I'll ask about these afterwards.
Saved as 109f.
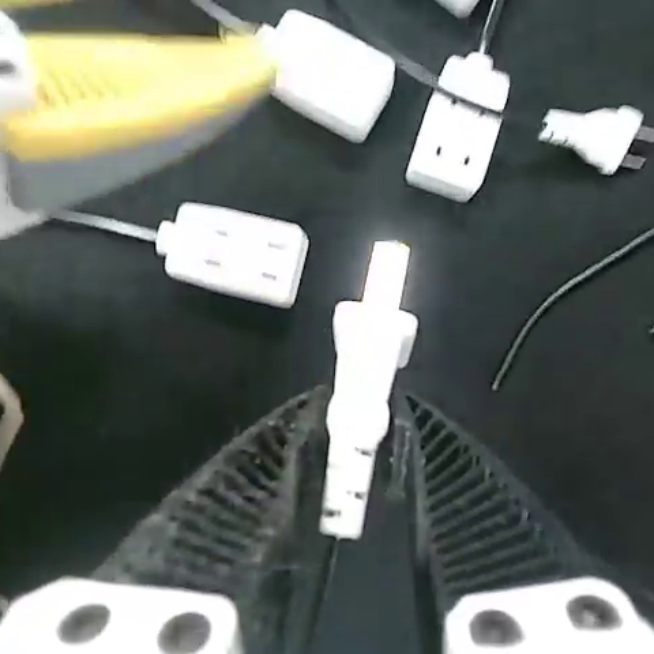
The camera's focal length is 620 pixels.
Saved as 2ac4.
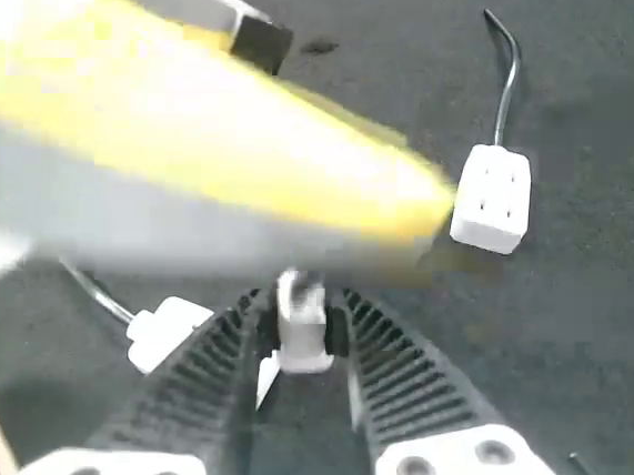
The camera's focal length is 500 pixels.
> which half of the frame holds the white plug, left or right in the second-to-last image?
left
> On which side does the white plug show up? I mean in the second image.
right
